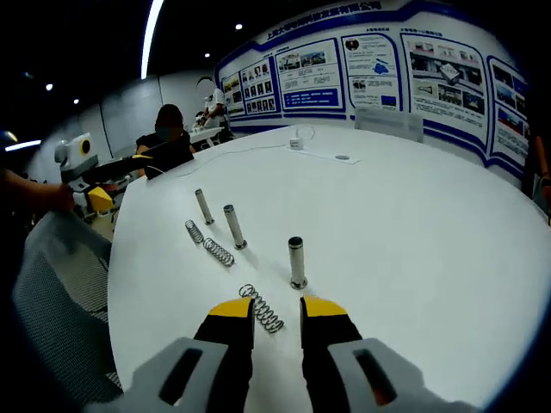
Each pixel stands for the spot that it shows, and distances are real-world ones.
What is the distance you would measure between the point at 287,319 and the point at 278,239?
0.353 feet

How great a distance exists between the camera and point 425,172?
0.353 m

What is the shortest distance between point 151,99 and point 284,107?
3321mm

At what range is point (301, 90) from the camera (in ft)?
7.355

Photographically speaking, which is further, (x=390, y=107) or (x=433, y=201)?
(x=390, y=107)

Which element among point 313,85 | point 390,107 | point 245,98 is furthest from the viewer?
point 245,98

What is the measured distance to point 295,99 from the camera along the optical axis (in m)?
2.414

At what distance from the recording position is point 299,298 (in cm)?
15.4

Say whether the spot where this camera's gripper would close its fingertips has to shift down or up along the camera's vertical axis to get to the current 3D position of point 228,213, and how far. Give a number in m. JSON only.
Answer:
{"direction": "up", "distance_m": 0.061}

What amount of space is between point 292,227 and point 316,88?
2.563 meters

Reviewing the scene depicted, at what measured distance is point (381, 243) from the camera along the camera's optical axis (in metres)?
0.195

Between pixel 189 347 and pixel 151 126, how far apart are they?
191.60 inches

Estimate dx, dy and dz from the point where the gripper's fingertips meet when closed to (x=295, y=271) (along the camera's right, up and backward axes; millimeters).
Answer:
(11, 11, -25)

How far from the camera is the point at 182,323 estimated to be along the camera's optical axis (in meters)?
0.134

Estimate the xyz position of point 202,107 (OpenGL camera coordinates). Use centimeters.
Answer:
(-200.9, 279.7, -389.0)

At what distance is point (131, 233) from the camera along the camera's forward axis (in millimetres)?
277

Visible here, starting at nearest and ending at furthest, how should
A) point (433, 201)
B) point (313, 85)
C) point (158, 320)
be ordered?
point (158, 320), point (433, 201), point (313, 85)

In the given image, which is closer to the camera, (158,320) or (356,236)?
(158,320)

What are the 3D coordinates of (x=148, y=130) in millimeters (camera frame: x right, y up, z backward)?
(-3126, 1983, -3177)

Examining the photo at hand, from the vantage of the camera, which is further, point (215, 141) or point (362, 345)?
point (215, 141)

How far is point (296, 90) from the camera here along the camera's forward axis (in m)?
2.302

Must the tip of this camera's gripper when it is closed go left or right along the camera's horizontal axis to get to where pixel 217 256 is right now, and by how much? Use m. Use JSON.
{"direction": "left", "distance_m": 0.077}

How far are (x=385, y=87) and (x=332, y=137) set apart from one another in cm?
154.6

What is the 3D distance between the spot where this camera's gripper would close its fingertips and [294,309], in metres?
0.033

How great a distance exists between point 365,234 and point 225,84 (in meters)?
4.797

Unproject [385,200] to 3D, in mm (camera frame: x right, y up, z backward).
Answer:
(182, 22, -272)

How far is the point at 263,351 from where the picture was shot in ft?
0.373
